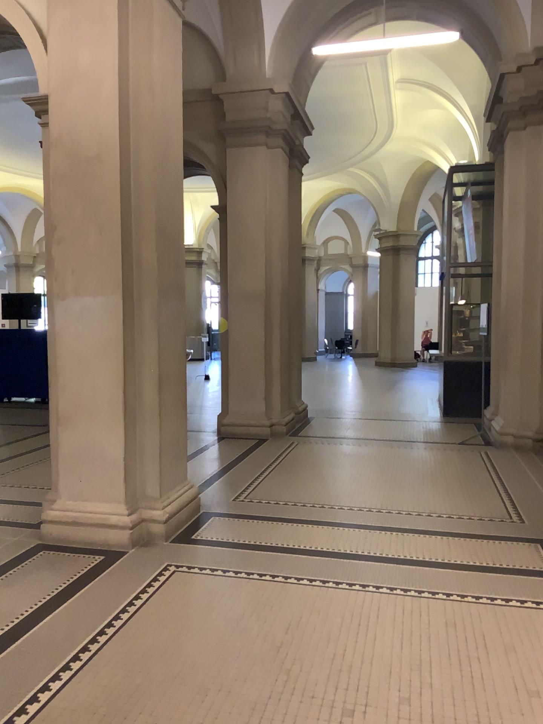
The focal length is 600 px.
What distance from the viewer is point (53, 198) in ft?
13.9

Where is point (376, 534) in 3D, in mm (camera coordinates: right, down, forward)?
(778, 1328, 4426)

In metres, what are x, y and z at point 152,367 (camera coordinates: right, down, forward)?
(-0.85, 0.10, 4.32)

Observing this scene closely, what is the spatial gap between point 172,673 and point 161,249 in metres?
2.72

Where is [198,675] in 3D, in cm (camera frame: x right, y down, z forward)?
(-32, 142, 265)

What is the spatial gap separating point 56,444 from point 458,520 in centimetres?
308

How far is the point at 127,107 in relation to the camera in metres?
4.22

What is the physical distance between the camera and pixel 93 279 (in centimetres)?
422

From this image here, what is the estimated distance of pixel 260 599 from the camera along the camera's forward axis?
3.40 meters

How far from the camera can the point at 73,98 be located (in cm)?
416

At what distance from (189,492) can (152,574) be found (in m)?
1.00

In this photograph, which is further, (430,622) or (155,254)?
(155,254)

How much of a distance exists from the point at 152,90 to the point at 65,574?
330 centimetres

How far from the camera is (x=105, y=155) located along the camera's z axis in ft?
13.6

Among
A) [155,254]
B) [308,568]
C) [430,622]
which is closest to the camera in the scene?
[430,622]

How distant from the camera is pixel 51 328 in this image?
14.2ft

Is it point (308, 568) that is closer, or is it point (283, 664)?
point (283, 664)

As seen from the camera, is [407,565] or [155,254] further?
[155,254]

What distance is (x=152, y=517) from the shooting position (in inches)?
169

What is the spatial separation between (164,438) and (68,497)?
80cm

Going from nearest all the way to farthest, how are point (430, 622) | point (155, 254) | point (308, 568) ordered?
point (430, 622) → point (308, 568) → point (155, 254)

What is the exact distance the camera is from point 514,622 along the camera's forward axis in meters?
3.14

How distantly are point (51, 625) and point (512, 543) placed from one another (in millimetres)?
3069
